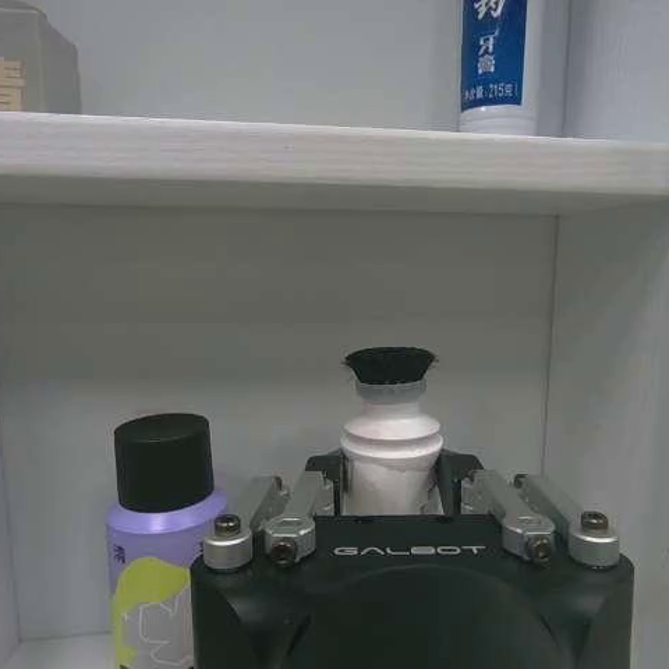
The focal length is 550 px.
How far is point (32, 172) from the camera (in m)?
0.149
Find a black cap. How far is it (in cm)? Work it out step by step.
Location: (163, 459)
Endpoints: (116, 467), (210, 459)
Span in the image = sqrt((210 - 116)^2 + (467 - 459)^2) = 94 px
Actual span ≈ 3.2 cm
Depth = focal length * actual span / span in the image = 550 * 3.2 / 94 = 18.7 cm
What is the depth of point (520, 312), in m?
0.271
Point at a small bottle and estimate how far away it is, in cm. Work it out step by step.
Location: (502, 28)
Endpoints: (461, 65), (540, 67)
Span in the image = sqrt((540 - 461)^2 + (67 - 65)^2) = 79 px
Actual span ≈ 3.2 cm
Depth = focal length * actual span / span in the image = 550 * 3.2 / 79 = 22.3 cm
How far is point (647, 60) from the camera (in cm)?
19.2
